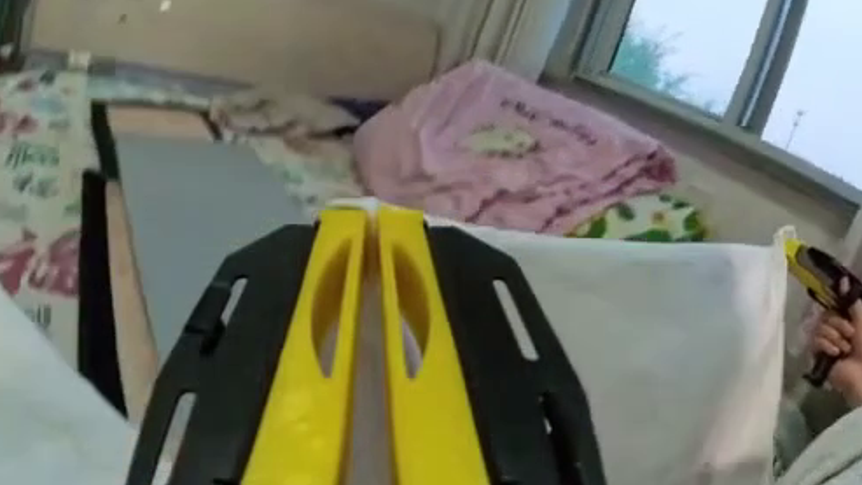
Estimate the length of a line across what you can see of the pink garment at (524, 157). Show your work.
Actual size ~ 122.6 cm
Edge pixels: (375, 116), (648, 191)
Size in the image = sqrt((648 - 375)**2 + (191 - 116)**2) = 283 px
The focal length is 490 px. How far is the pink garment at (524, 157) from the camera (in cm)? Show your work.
Distance = focal length * actual size / size in the image = 490 * 122.6 / 283 = 212.3 cm
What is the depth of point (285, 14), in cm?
293.3
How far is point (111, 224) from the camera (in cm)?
122.9
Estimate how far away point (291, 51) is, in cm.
304.4
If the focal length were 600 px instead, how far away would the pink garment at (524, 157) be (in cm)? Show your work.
Distance = focal length * actual size / size in the image = 600 * 122.6 / 283 = 259.9 cm
